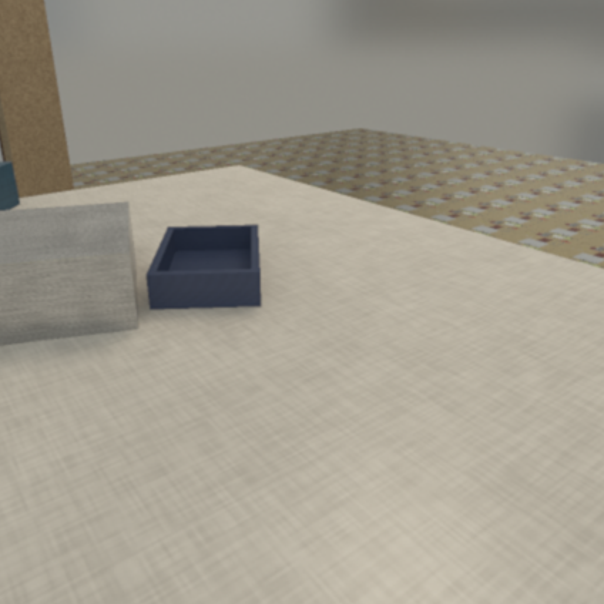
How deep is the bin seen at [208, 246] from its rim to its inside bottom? 2.0 cm.
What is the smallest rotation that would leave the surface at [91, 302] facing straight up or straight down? 90 degrees.
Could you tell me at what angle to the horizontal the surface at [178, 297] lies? 90 degrees.
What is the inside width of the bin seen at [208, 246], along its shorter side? 6.6 cm.
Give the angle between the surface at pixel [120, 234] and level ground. 1 degree.
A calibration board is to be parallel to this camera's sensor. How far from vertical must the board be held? 25 degrees.
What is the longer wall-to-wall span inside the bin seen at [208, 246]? 9.9 cm.
